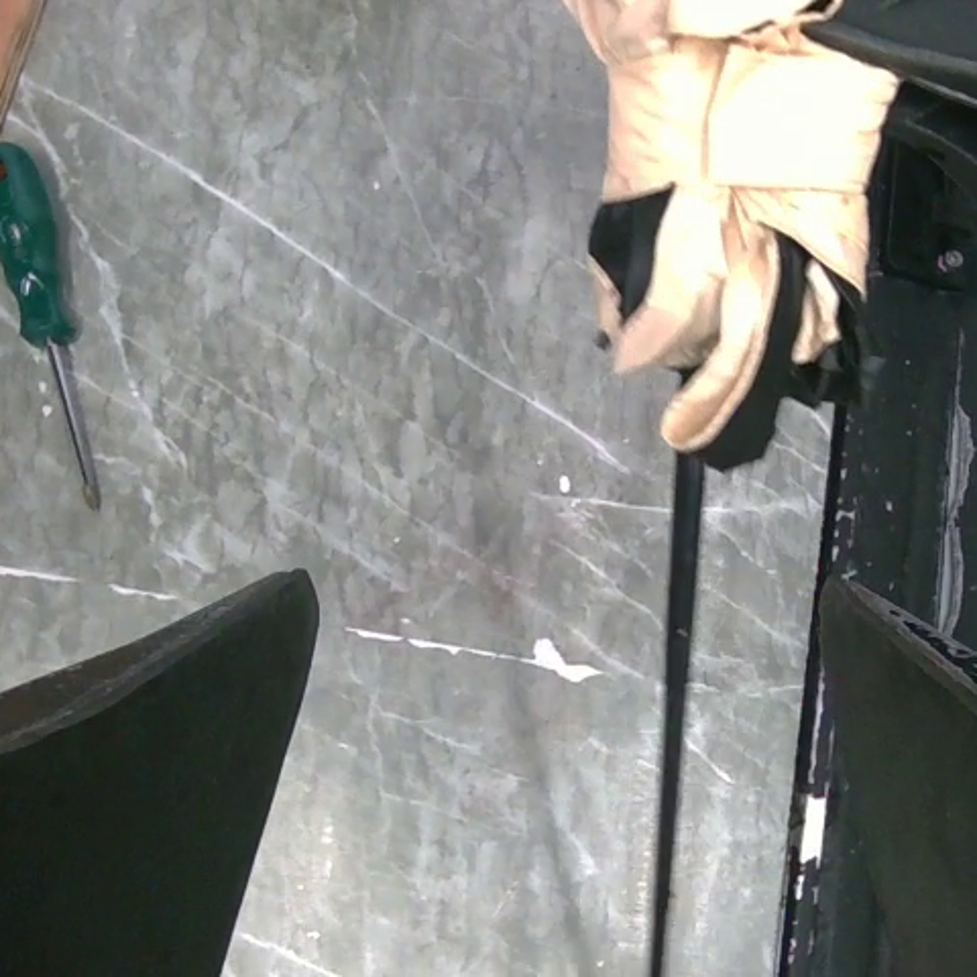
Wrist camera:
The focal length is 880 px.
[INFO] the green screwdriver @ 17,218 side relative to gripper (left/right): left
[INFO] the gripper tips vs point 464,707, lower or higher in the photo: higher
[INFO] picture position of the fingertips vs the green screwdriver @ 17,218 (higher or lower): lower
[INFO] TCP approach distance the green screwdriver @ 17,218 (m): 0.236
